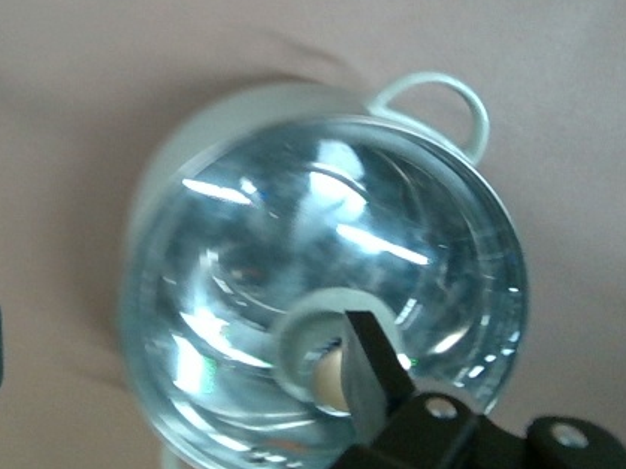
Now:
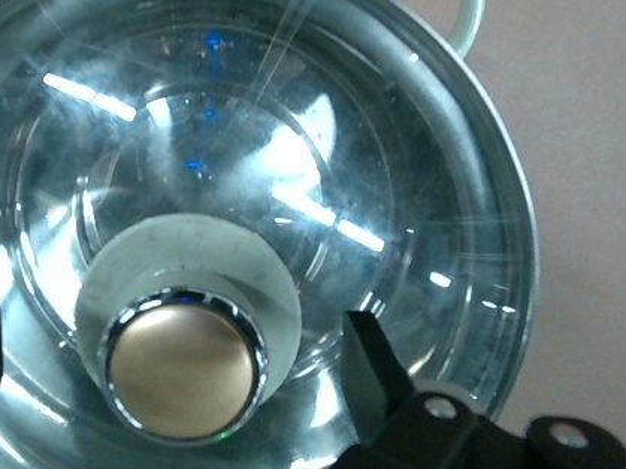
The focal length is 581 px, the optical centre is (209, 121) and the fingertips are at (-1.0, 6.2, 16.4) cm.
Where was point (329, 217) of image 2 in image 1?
[383, 244]
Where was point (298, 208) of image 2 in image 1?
[363, 243]
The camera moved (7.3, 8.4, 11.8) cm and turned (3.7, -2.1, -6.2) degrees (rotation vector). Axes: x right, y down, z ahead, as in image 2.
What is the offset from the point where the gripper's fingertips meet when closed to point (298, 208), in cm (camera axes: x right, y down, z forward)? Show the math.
Match in image 1: (363, 243)
Lens distortion: small
Corrected for the turn = (363, 243) rotated by (-3.7, 2.1, 6.2) degrees = (372, 302)
Shift in y = 302 - 208 = 94 px
Pixels from centre = 302 - 121 = 181 px
Depth = (focal length × move down - pixels from centre × move ahead) / shift = (581 × 8.4 - 181 × 11.8) / 94 = (4880.4 - 2135.8) / 94 = 2744.6 / 94 = 29.2 cm
Right of the camera = (x - centre x) × depth / focal length = (298 - 209) × 29.2 / 581 = 4.5 cm
Down from the camera = (y - centre y) × depth / focal length = (208 - 121) × 29.2 / 581 = 4.4 cm
From the fingertips = (right, down, depth) - fingertips = (4.5, 4.4, 29.2) - (-1.0, 6.2, 16.4) = (5.5, -1.8, 12.8) cm
Between the fingers? no
